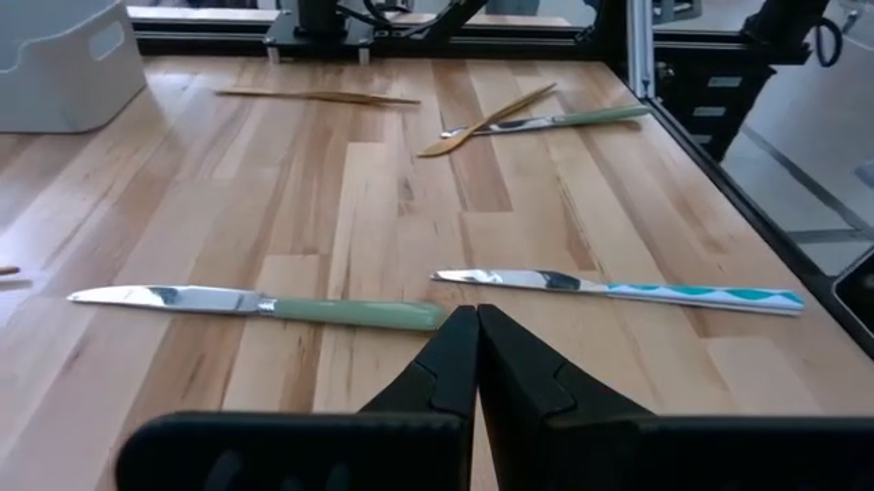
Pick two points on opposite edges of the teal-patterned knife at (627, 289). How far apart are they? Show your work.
Physical size ≈ 23.0 cm
Edges: (435, 274), (804, 303)
Apparent size = √((804 − 435)² + (303 − 274)²) = 370 px
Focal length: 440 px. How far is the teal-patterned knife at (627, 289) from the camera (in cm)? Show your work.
Distance from the camera = focal length × physical size / apparent size = 440 × 23.0 / 370 = 27.4 cm
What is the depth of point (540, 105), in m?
0.470
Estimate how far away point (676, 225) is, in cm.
33.3
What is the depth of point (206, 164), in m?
0.367
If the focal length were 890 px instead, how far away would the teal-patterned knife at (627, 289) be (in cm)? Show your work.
Distance from the camera = focal length × physical size / apparent size = 890 × 23.0 / 370 = 55.3 cm
